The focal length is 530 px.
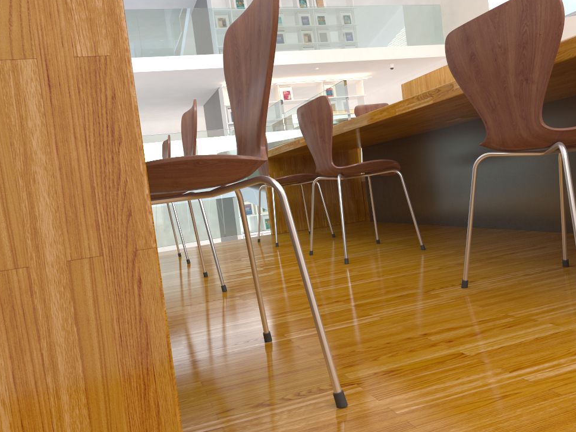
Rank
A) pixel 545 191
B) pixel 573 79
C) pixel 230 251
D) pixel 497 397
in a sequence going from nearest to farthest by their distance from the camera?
pixel 497 397, pixel 573 79, pixel 545 191, pixel 230 251

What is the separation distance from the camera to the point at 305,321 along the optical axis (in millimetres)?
1331

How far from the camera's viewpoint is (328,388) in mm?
882

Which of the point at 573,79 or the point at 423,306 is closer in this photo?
the point at 423,306

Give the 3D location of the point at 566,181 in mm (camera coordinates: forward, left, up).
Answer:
(1122, -593, 73)

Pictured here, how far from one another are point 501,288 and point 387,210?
2269mm

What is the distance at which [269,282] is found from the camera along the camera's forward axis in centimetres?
194

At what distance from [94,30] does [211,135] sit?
3408 millimetres

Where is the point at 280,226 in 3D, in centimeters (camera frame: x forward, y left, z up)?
(387, 5, -8)

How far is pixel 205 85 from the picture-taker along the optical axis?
9.56m

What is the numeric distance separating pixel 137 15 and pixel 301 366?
8170 mm

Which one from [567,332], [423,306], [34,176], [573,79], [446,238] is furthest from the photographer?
[446,238]

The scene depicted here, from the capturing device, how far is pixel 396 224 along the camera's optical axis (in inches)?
136

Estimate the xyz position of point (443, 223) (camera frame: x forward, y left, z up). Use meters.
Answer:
(3.06, -0.90, -0.04)

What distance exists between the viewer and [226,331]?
4.36 feet

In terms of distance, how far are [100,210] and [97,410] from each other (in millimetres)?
145

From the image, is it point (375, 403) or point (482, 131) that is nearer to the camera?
point (375, 403)

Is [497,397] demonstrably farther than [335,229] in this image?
No

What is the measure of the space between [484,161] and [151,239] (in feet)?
8.29

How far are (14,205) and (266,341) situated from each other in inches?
35.0

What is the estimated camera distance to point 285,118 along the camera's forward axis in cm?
558

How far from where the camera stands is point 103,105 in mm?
379

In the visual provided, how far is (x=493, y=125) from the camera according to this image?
4.34 feet
